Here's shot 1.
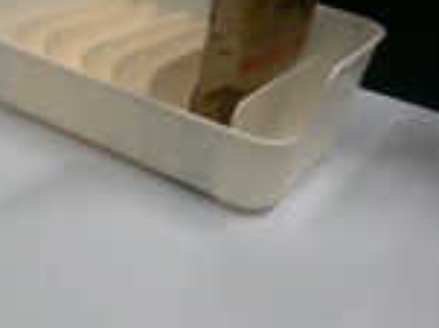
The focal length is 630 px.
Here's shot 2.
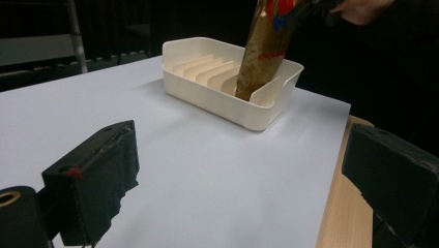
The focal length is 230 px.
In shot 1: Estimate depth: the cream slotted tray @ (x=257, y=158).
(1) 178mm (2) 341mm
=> 2
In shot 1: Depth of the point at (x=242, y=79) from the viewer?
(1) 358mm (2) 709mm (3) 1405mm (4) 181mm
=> 1
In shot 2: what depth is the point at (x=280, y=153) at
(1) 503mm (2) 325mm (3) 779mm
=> 2
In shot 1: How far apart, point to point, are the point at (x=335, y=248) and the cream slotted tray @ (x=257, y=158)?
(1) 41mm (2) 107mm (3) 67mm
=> 3
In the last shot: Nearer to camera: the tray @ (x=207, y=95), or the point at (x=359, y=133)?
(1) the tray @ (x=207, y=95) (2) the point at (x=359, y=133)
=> 2
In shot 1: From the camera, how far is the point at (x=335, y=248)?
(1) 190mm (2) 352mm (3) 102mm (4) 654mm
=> 2
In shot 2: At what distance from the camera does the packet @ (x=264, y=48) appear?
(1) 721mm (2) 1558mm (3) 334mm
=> 3
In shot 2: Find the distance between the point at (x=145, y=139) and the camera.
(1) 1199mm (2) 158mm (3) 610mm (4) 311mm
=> 4
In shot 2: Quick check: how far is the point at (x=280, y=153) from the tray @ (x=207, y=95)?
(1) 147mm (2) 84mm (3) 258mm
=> 1
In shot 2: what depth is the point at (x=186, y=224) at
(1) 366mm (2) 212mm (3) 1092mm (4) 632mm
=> 2
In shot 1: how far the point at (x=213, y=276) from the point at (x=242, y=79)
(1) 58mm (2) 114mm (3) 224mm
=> 2
